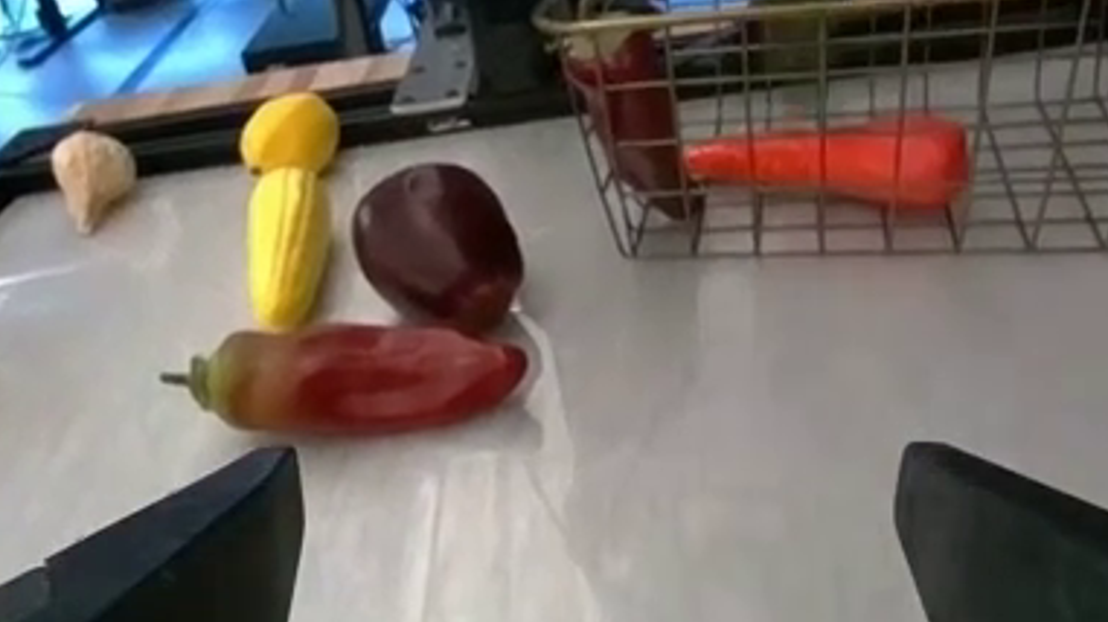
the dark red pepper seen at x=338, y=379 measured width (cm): 4.2
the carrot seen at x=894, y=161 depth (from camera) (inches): 15.8
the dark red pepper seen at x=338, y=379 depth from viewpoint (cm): 36.1
